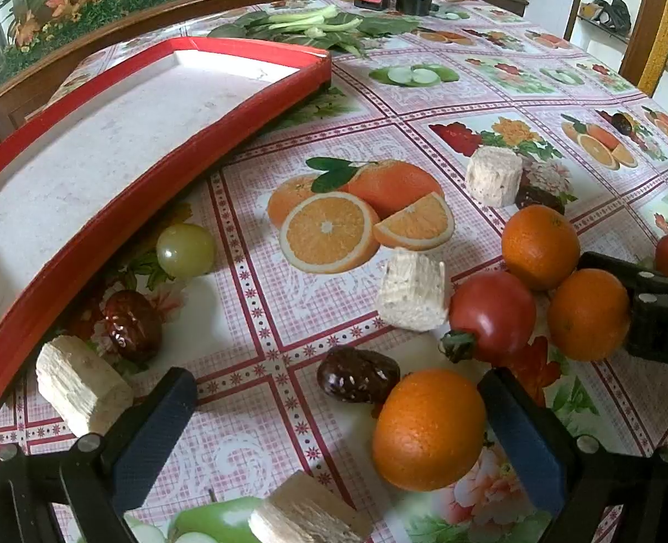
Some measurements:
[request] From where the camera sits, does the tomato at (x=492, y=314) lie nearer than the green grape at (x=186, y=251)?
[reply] yes
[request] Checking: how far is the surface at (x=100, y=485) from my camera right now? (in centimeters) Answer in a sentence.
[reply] The z-distance from the camera to the surface at (x=100, y=485) is 4.9cm.
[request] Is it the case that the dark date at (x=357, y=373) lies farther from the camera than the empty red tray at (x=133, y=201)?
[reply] no
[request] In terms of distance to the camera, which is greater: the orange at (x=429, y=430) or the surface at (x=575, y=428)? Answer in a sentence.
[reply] As for the orange at (x=429, y=430) and the surface at (x=575, y=428), the farther away is the surface at (x=575, y=428).
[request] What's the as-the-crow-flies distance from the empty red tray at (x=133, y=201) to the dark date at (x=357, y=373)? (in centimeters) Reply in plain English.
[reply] Straight-line distance, the empty red tray at (x=133, y=201) to the dark date at (x=357, y=373): 11.4cm.
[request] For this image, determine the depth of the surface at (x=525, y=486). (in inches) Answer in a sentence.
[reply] From the lens, the surface at (x=525, y=486) is about 2.6in away.
